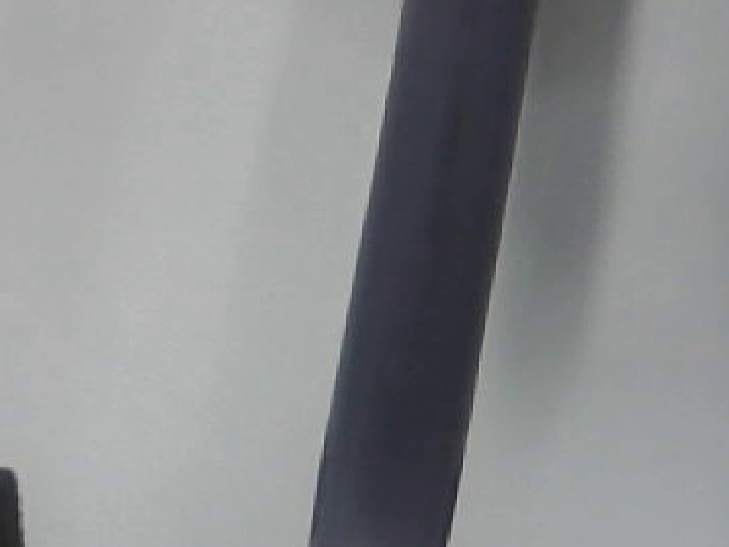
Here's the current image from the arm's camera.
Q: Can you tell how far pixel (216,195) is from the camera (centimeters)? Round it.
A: It's roughly 33cm from the lens.
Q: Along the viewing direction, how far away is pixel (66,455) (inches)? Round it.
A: Around 13in.
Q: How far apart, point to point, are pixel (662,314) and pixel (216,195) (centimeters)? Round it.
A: About 15cm, straight-line.
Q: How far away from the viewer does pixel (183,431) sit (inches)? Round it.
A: About 13in from the camera.
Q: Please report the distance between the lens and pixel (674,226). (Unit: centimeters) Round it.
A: I'd say 32cm.
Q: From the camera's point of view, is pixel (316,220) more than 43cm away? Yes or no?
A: No
